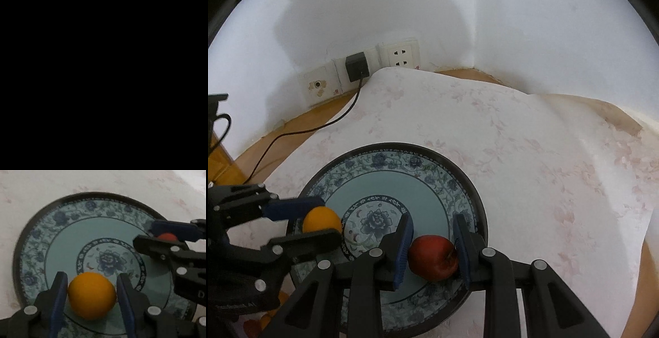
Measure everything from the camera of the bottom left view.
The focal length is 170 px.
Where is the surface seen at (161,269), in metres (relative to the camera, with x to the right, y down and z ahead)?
(0.061, 0.017, 0.173)

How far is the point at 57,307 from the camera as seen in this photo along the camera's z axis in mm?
84

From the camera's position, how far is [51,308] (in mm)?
81

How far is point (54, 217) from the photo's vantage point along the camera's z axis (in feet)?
0.548

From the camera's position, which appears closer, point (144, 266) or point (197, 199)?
point (144, 266)

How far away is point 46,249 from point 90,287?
6.6 cm

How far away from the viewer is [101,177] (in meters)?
0.244

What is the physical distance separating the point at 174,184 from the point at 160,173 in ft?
0.119

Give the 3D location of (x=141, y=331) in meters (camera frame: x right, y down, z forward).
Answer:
(0.018, 0.035, 0.072)

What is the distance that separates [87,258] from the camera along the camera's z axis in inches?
6.37

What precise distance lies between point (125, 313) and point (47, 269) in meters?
0.083

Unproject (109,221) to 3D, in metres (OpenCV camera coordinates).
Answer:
(0.008, -0.036, 0.191)

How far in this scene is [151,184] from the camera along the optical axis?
0.877ft

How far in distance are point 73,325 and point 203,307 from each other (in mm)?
139

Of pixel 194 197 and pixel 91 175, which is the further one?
pixel 194 197

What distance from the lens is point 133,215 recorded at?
20.0 centimetres

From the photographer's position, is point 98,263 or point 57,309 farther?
point 98,263

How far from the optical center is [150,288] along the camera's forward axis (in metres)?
0.160

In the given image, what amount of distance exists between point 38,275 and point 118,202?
0.124 meters

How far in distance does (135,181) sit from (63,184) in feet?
0.383

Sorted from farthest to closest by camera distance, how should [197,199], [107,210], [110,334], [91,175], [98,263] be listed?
[197,199] > [91,175] > [107,210] > [98,263] > [110,334]

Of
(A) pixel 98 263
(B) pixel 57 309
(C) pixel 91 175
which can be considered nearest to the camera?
(B) pixel 57 309

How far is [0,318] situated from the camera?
0.378 ft
